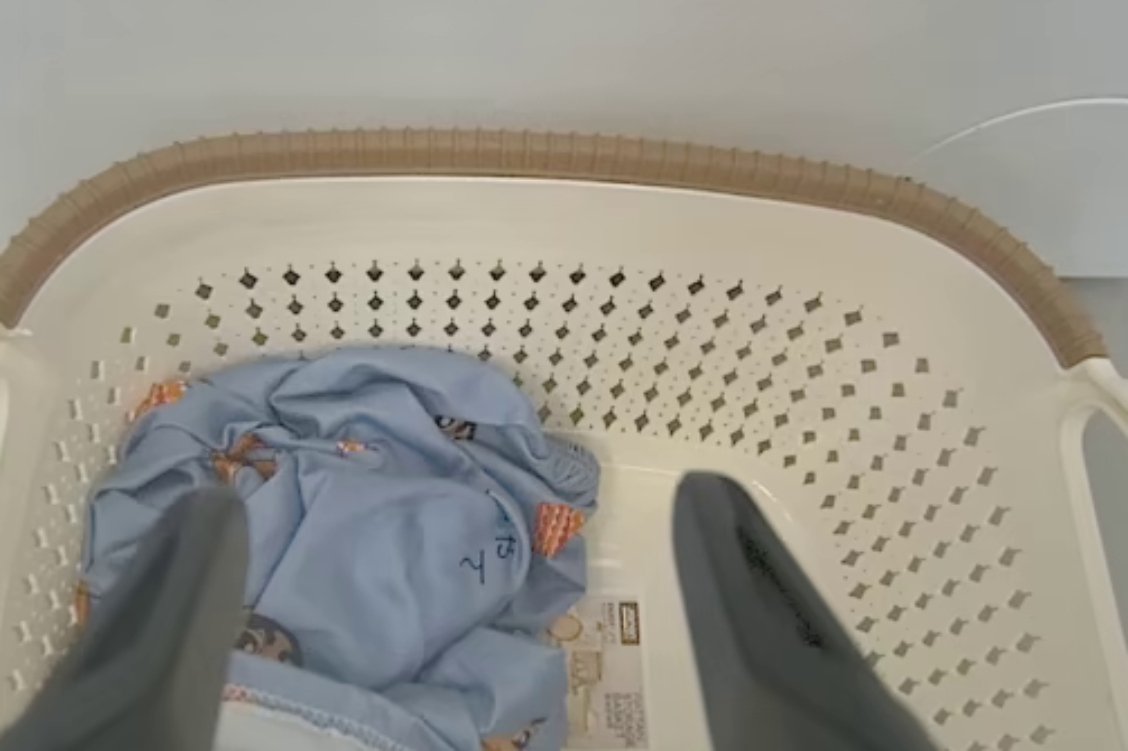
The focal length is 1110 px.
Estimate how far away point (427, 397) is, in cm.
34.9
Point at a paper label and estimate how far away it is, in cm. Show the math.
Location: (599, 631)
Endpoints: (592, 593), (603, 749)
Apparent size = √((603 − 592)² + (749 − 593)²) = 156 px
True size ≈ 4.8 cm
Depth = focal length × true size ÷ apparent size = 1110 × 4.8 ÷ 156 = 34.2 cm
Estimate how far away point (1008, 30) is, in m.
0.291
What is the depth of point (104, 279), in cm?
27.7
